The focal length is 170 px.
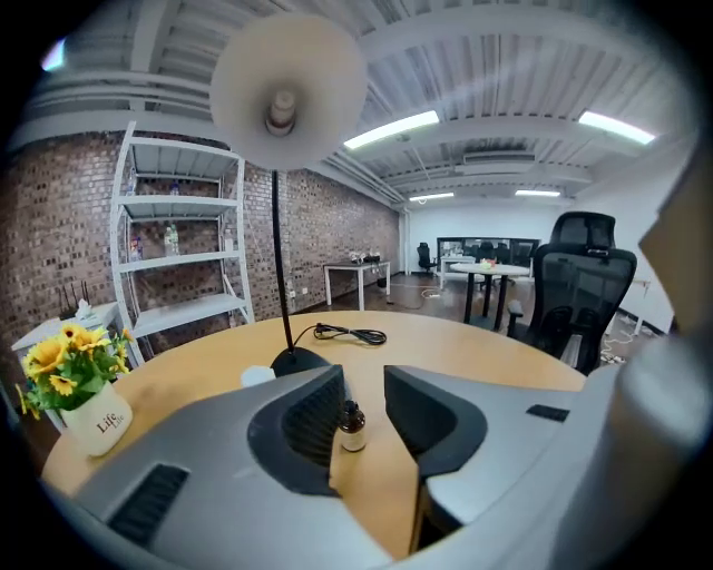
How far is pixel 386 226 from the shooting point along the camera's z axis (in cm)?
504.1

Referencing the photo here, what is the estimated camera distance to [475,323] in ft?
6.49

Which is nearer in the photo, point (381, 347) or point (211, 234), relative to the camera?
point (381, 347)

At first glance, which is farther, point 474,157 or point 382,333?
point 474,157

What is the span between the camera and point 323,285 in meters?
2.98

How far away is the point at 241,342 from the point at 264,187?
226.6 cm

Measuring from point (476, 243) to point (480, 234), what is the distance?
310mm

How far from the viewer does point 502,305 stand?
170.3 cm

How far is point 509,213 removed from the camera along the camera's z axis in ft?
12.62

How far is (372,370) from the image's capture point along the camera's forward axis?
313 mm

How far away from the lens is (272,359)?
0.34 m

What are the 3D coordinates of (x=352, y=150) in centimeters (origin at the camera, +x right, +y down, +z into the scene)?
(-13.7, -236.2, 261.9)

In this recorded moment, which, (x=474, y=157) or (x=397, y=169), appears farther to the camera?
(x=397, y=169)

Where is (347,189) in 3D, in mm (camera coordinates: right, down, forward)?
(-282, -1950, 3359)

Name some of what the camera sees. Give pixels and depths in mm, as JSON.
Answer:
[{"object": "small brown bottle", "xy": [352, 426], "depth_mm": 149}]

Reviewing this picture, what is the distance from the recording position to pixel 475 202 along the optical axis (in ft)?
14.28

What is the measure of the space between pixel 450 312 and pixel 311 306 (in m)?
2.31

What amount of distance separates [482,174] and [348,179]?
10.316ft
